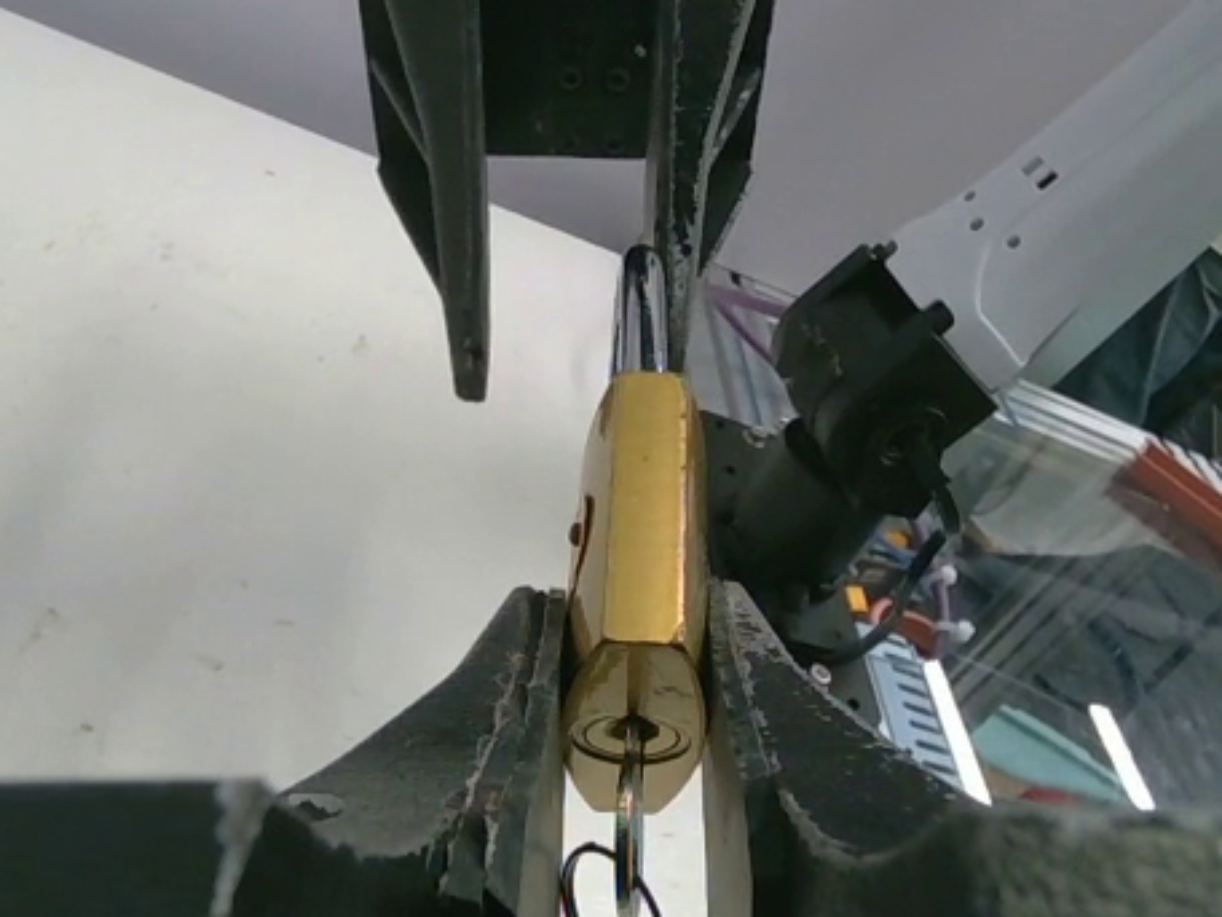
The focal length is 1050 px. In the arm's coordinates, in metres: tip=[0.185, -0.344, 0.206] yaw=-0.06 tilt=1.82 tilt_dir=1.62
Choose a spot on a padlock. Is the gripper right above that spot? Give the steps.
Padlock: pixel (644, 524)
Spot straight below the gripper: below the image
Gap right in the image ~ -0.011 m
Gap up in the image ~ -0.017 m (measured in the arm's xy plane; from this camera angle, the point appears above the landing spot)
Image right, in the arm's axes = (cos(yaw), sin(yaw)) = (cos(-0.06), sin(-0.06)) = (0.998, -0.060)
Image up, in the arm's axes = (-sin(yaw), cos(yaw)) = (0.060, 0.998)
Move = gap right * image right + gap up * image up = -0.011 * (0.998, -0.060) + (-0.017) * (0.060, 0.998) = (-0.012, -0.016) m
New position = tip + move = (0.185, -0.344) + (-0.012, -0.016) = (0.173, -0.360) m
Distance to move = sqrt((-0.012)**2 + (-0.016)**2) = 0.02000 m
Lined up (within 0.02 m)? 0.02000 >= 0.02, so no
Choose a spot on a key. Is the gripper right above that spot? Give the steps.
Key: pixel (628, 805)
Spot straight below the gripper: below the image
Gap right in the image ~ -0.001 m
Gap up in the image ~ -0.034 m (measured in the arm's xy plane; from this camera angle, the point appears above the landing spot)
Image right, in the arm's axes = (cos(yaw), sin(yaw)) = (cos(-0.06), sin(-0.06)) = (0.998, -0.060)
Image up, in the arm's axes = (-sin(yaw), cos(yaw)) = (0.060, 0.998)
Move = gap right * image right + gap up * image up = -0.001 * (0.998, -0.060) + (-0.034) * (0.060, 0.998) = (-0.003, -0.034) m
New position = tip + move = (0.185, -0.344) + (-0.003, -0.034) = (0.182, -0.378) m
Distance to move = sqrt((-0.003)**2 + (-0.034)**2) = 0.034 m
Lined up (within 0.02 m)? 0.034 >= 0.02, so no
